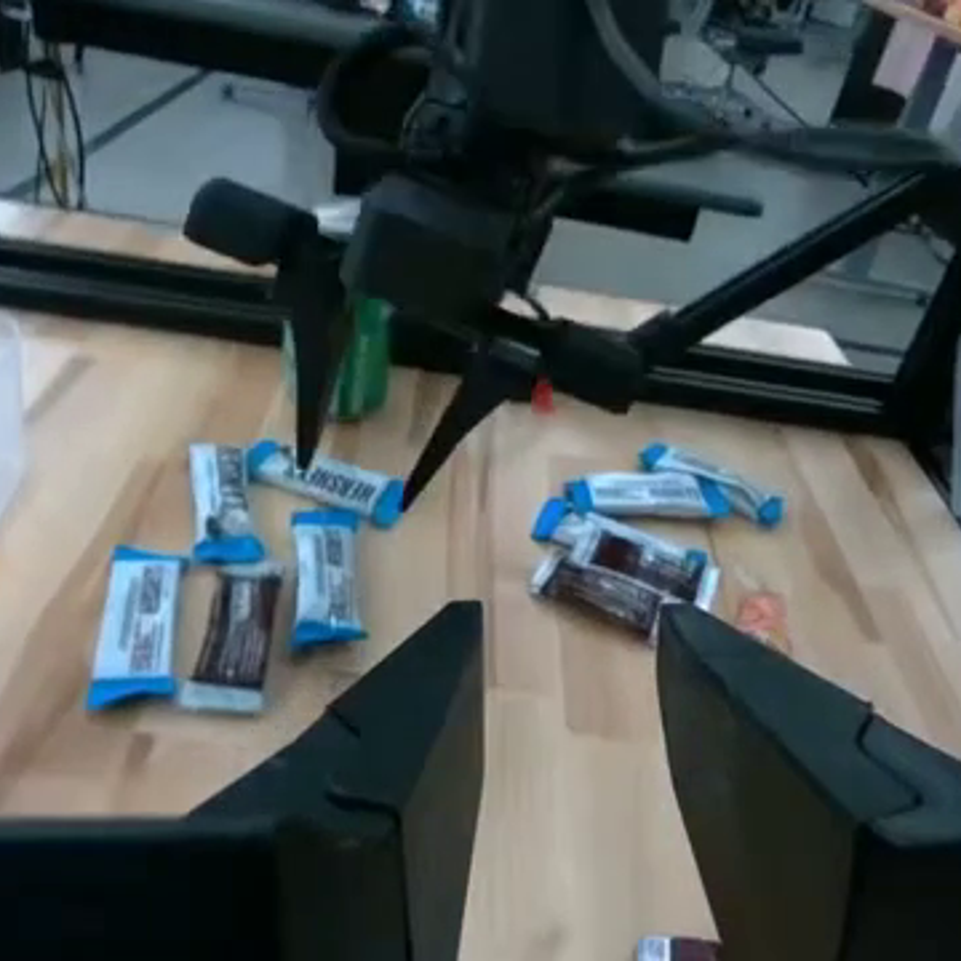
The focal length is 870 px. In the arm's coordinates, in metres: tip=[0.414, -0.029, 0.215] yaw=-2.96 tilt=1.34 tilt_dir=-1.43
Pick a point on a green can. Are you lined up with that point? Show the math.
Green can: pixel (356, 404)
Spot straight below the gripper: below the picture
Error right in the picture ≈ -0.066 m
Error up in the picture ≈ 0.389 m
Picture right, in the arm's axes = (cos(yaw), sin(yaw)) = (cos(-2.96), sin(-2.96)) = (-0.984, -0.181)
Picture up, in the arm's axes = (-sin(yaw), cos(yaw)) = (0.181, -0.984)
Move = error right · picture right + error up · picture up = -0.066 · (-0.984, -0.181) + 0.389 · (0.181, -0.984) = (0.135, -0.371) m
New position = tip + move = (0.414, -0.029) + (0.135, -0.371) = (0.549, -0.400) m
Distance to move = √(0.135² + (-0.371)²) = 0.395 m
Lined up (within 0.02 m)? 0.395 ≥ 0.02, so no
